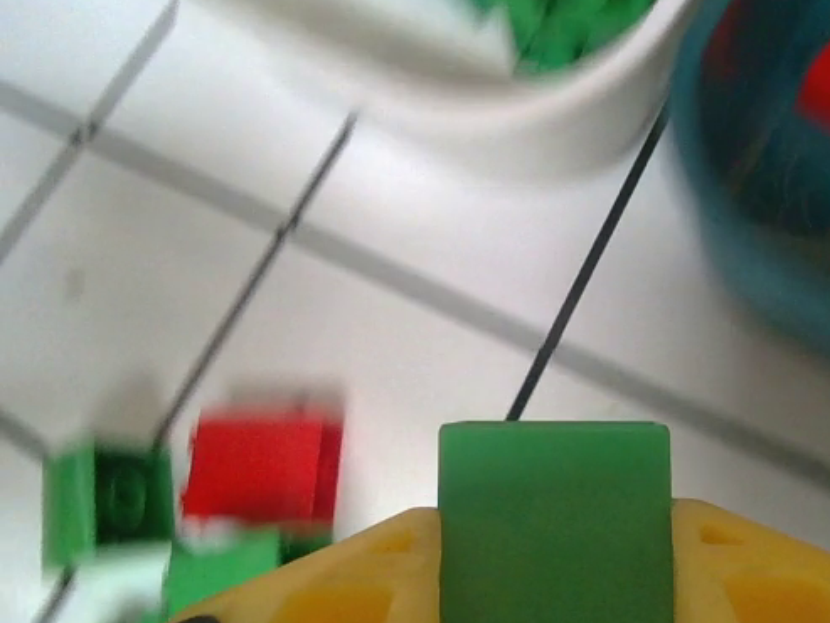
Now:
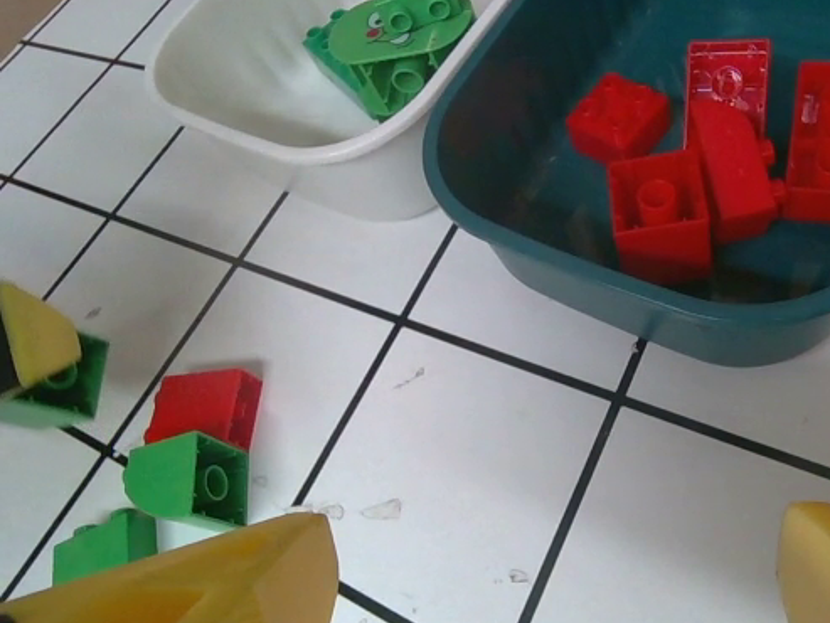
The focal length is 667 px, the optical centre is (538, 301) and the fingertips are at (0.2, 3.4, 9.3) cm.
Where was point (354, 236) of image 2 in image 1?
[468, 200]
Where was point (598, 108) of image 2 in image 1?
out of view
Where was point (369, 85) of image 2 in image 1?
out of view
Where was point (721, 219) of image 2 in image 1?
out of view
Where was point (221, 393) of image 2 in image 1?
[296, 455]
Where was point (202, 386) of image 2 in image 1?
[267, 443]
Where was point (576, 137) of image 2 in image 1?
[822, 95]
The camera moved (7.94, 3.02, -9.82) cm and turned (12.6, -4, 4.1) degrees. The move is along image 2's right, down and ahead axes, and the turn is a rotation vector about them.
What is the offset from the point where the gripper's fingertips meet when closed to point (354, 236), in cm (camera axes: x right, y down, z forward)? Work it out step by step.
Same point in image 1: (468, 200)
Lens distortion: small
Without the rotation = (468, 200) rotated by (-12.6, 4, -4.1) degrees = (514, 351)
Shift in x = 514 - 354 = 160 px
Pixels from centre = 514 - 538 = -24 px
Depth = (focal length * move right - pixels from centre * move ahead) / shift = (667 * 7.94 - (-24) * (-9.82)) / 160 = (5295.98 - 235.68) / 160 = 5060.3 / 160 = 31.6 cm
Right of the camera = (x - centre x) * depth / focal length = (354 - 538) * 31.6 / 667 = -8.7 cm
Down from the camera = (y - centre y) * depth / focal length = (236 - 301) * 31.6 / 667 = -3.1 cm
Offset = (right, down, depth) - fingertips = (-8.7, -3.1, 31.6) - (0.2, 3.4, 9.3) = (-8.9, -6.5, 22.3) cm
If I closed now, would that point be between the fingertips? no
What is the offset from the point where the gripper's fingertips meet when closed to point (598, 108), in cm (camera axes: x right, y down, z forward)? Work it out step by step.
Same point in image 1: out of view, so can't triangulate
Depth by eye: about 28.1 cm
Right of the camera = (x - centre x) * depth / focal length = (598 - 538) * 28.1 / 667 = 2.5 cm
Down from the camera = (y - centre y) * depth / focal length = (108 - 301) * 28.1 / 667 = -8.1 cm
Offset = (right, down, depth) - fingertips = (2.5, -8.1, 28.1) - (0.2, 3.4, 9.3) = (2.3, -11.5, 18.8) cm
If I closed now, would that point be between the fingertips? no
